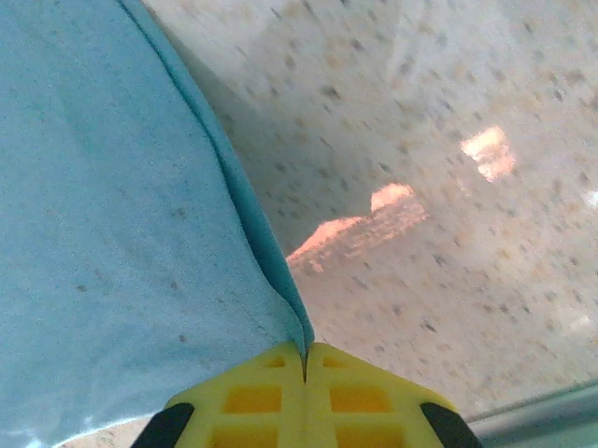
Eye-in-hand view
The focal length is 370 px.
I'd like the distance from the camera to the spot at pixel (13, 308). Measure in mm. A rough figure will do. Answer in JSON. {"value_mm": 146}
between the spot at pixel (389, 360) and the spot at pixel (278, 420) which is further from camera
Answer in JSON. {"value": "spot at pixel (389, 360)"}
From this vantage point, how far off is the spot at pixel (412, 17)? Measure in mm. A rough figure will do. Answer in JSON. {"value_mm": 91}
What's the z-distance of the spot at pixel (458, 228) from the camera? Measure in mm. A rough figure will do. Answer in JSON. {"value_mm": 117}
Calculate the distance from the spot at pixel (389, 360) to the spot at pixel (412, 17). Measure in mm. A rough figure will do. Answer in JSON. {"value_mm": 121}
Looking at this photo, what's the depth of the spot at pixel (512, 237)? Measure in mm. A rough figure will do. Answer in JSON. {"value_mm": 117}
